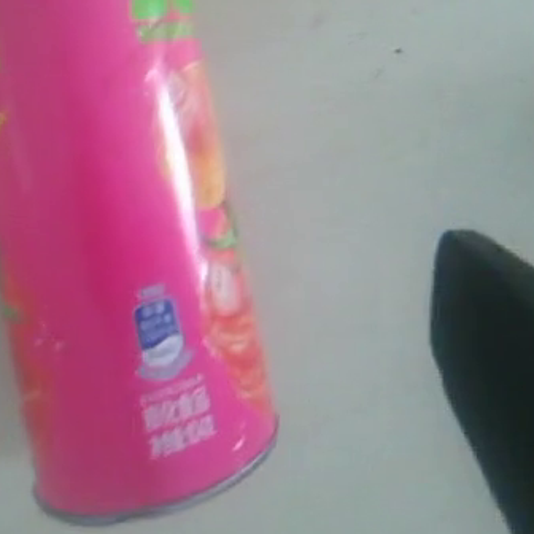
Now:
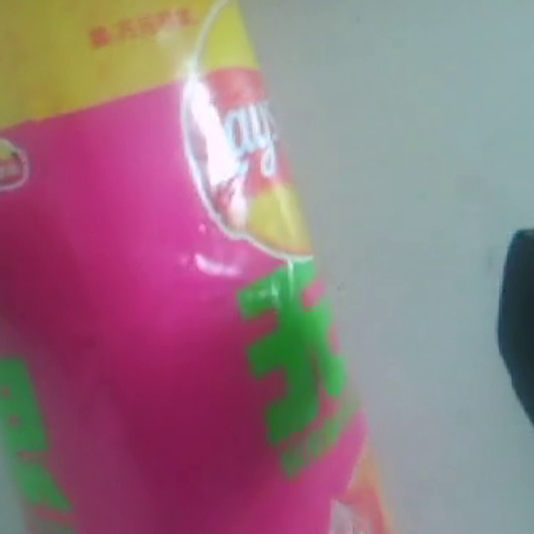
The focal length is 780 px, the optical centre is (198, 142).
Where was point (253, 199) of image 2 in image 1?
out of view
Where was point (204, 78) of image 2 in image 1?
out of view
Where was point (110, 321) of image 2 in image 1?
out of view
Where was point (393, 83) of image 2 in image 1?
out of view
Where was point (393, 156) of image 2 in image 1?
out of view
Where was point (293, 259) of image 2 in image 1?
out of view
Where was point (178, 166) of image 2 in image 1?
out of view
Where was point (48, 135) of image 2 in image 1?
out of view
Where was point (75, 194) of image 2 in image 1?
out of view
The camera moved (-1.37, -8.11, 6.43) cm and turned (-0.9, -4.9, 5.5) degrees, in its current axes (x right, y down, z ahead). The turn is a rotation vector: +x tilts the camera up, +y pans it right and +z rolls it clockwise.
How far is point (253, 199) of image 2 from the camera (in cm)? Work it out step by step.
Match in image 1: out of view, so can't triangulate
Depth ~ 13.2 cm
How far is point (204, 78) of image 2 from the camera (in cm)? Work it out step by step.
Match in image 1: out of view, so can't triangulate
Depth ~ 13.2 cm
